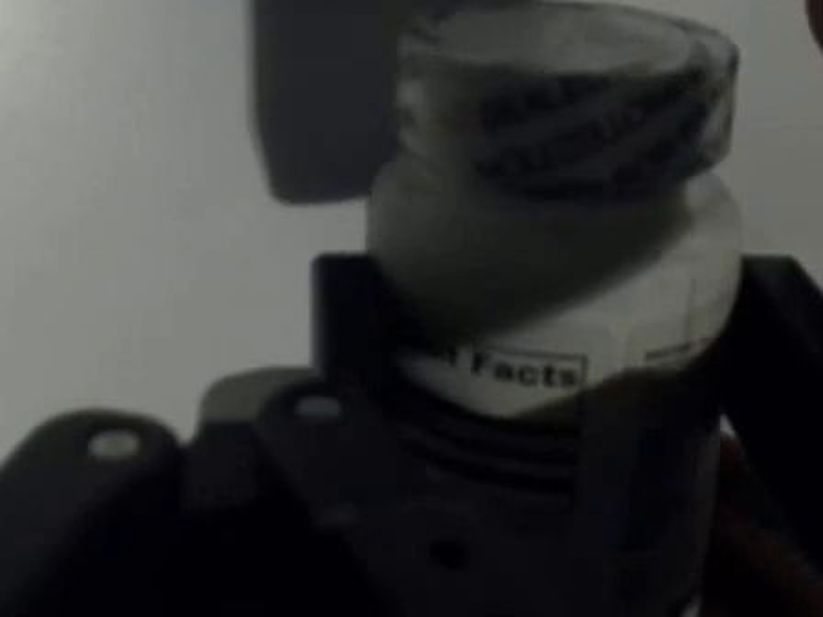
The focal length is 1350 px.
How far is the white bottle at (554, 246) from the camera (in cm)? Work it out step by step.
Real size ≈ 4.8 cm
Endpoints: (554, 2), (554, 419)
Size in the image = 419 - 2 = 417 px
Distance = focal length · real size / size in the image = 1350 · 4.8 / 417 = 15.5 cm
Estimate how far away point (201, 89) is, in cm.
19.2
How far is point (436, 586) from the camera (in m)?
0.093
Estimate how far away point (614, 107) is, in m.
0.140
